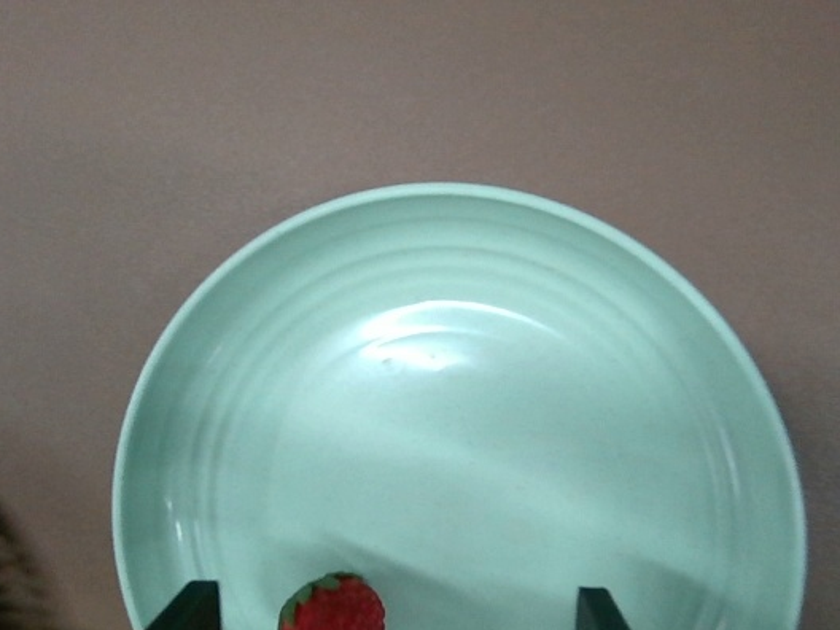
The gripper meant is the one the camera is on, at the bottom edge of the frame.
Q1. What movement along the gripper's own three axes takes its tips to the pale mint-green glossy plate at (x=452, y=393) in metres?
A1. right: 0.015 m, up: 0.058 m, forward: 0.034 m

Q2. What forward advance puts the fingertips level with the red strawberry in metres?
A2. 0.019 m

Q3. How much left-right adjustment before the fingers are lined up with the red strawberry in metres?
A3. left: 0.021 m

